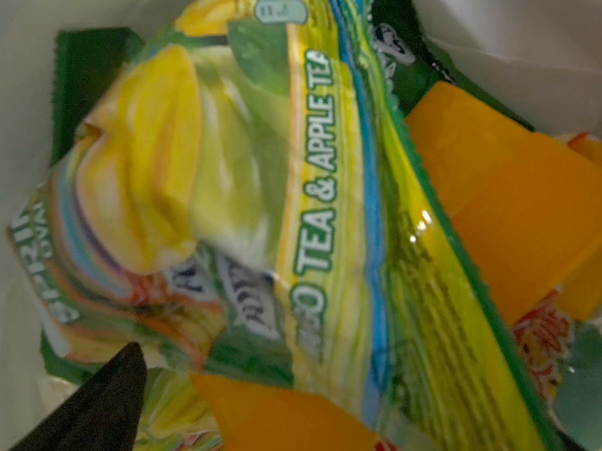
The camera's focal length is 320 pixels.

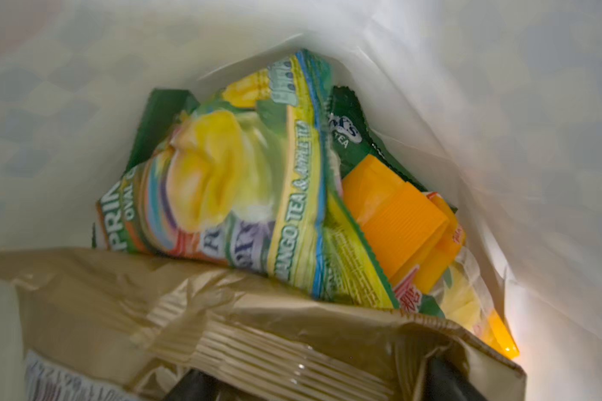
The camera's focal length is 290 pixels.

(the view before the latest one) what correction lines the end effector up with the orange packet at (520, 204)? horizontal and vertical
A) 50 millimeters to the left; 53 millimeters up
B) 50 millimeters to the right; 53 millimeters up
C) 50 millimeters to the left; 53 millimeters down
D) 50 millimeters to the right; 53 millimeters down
B)
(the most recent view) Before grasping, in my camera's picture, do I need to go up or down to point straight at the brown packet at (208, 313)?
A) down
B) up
B)
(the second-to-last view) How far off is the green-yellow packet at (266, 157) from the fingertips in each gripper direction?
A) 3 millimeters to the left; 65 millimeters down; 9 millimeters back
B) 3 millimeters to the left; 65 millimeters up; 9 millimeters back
B)
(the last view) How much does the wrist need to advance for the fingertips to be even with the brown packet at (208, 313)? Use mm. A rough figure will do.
6 millimeters
